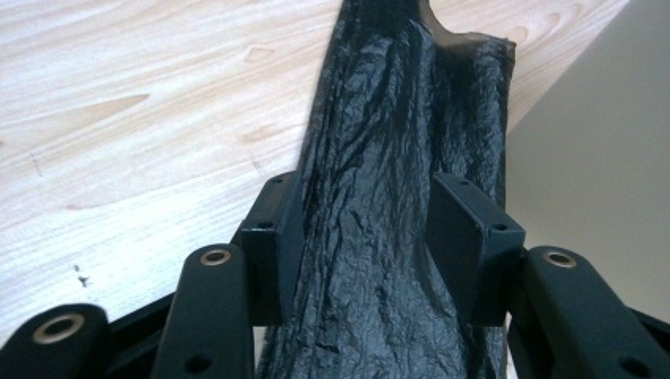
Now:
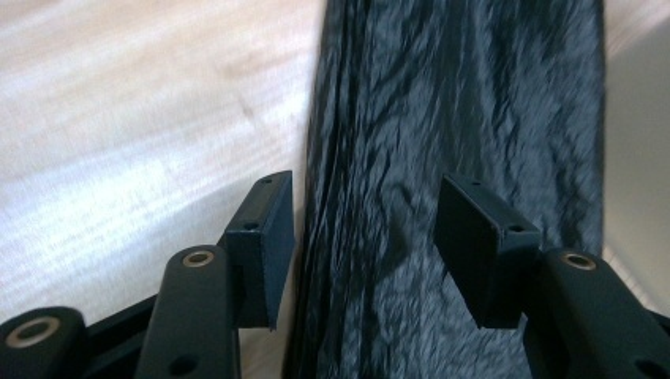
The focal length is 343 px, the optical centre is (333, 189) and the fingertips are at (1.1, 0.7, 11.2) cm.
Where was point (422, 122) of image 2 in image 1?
[372, 171]
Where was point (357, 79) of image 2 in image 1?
[330, 142]
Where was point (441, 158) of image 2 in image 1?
[386, 196]
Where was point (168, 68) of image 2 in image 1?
[207, 136]
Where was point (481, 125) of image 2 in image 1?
[421, 173]
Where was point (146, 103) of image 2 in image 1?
[191, 158]
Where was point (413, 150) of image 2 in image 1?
[364, 189]
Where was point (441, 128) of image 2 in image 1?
[387, 175]
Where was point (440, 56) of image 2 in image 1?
[388, 125]
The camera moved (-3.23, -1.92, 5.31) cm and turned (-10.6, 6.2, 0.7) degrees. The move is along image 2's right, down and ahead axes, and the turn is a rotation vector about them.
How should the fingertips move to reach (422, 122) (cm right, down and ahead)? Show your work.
Match in image 1: (372, 171)
Lens distortion: small
Corrected for the turn = (372, 171) rotated by (10.6, -6.2, -0.7) degrees = (335, 106)
Shift in x = 335 - 422 = -87 px
Pixels from centre = 335 - 333 = 2 px
Depth = (focal length * move right - pixels from centre * move ahead) / shift = (343 * (-3.23) - 2 * 5.31) / (-87) = (-1107.89 - 10.62) / (-87) = -1118.51 / (-87) = 12.9 cm
Right of the camera = (x - centre x) * depth / focal length = (422 - 333) * 12.9 / 343 = 3.3 cm
Down from the camera = (y - centre y) * depth / focal length = (122 - 189) * 12.9 / 343 = -2.5 cm
From the fingertips = (right, down, depth) - fingertips = (3.3, -2.5, 12.9) - (1.1, 0.7, 11.2) = (2.2, -3.2, 1.7) cm
Would the fingertips close on that exact spot? no
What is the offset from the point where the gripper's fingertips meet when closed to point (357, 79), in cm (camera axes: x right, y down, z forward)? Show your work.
Match in image 1: (330, 142)
Lens distortion: small
Corrected for the turn = (330, 142) rotated by (10.6, -6.2, -0.7) degrees = (291, 75)
Shift in x = 291 - 357 = -66 px
Pixels from centre = 291 - 333 = -42 px
Depth = (focal length * move right - pixels from centre * move ahead) / shift = (343 * (-3.23) - (-42) * 5.31) / (-66) = (-1107.89 - (-223.02)) / (-66) = -884.87 / (-66) = 13.4 cm
Right of the camera = (x - centre x) * depth / focal length = (357 - 333) * 13.4 / 343 = 0.9 cm
Down from the camera = (y - centre y) * depth / focal length = (79 - 189) * 13.4 / 343 = -4.3 cm
From the fingertips = (right, down, depth) - fingertips = (0.9, -4.3, 13.4) - (1.1, 0.7, 11.2) = (-0.2, -5.0, 2.2) cm
Would the fingertips close on that exact spot? no
